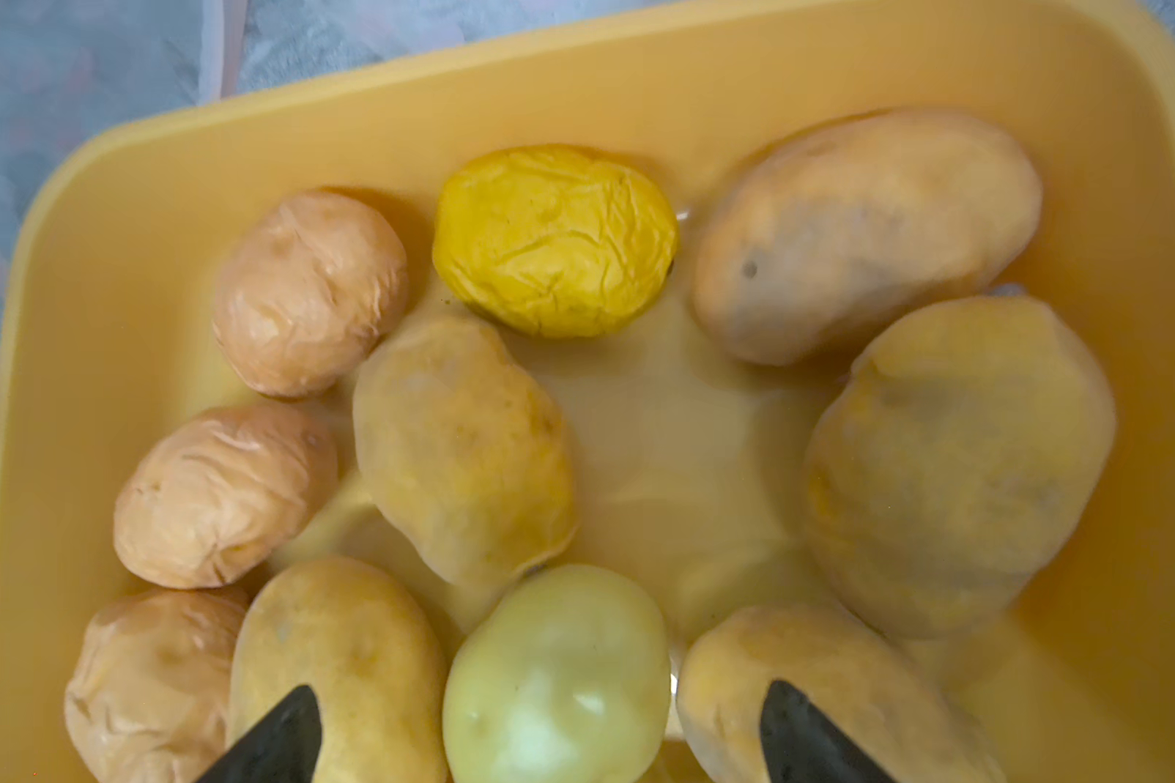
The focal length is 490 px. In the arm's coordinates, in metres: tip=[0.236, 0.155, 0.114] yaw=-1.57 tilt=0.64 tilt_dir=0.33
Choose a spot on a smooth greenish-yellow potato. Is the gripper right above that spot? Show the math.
Smooth greenish-yellow potato: at (560, 672)
Where the gripper would land: (586, 644)
Offset right in the picture ≈ -0.007 m
Offset up in the picture ≈ -0.007 m
Picture right, in the arm's axes = (cos(yaw), sin(yaw)) = (cos(-1.57), sin(-1.57)) = (0.001, -1.000)
Picture up, in the arm's axes = (-sin(yaw), cos(yaw)) = (1.000, 0.001)
Move = offset right × picture right + offset up × picture up = -0.007 × (0.001, -1.000) + (-0.007) × (1.000, 0.001) = (-0.007, 0.007) m
New position = tip + move = (0.236, 0.155) + (-0.007, 0.007) = (0.229, 0.162) m
Distance to move = √((-0.007)² + 0.007²) = 0.010 m
Lined up (within 0.02 m)? 0.010 < 0.02, so yes
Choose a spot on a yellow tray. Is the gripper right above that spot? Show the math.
Yellow tray: at (1088, 105)
Where the gripper would land: (586, 644)
Offset right in the picture ≈ 0.122 m
Offset up in the picture ≈ 0.126 m
Picture right, in the arm's axes = (cos(yaw), sin(yaw)) = (cos(-1.57), sin(-1.57)) = (0.001, -1.000)
Picture up, in the arm's axes = (-sin(yaw), cos(yaw)) = (1.000, 0.001)
Move = offset right × picture right + offset up × picture up = 0.122 × (0.001, -1.000) + 0.126 × (1.000, 0.001) = (0.126, -0.122) m
New position = tip + move = (0.236, 0.155) + (0.126, -0.122) = (0.362, 0.033) m
Distance to move = √(0.126² + (-0.122)²) = 0.175 m
Lined up (within 0.02 m)? 0.175 ≥ 0.02, so no
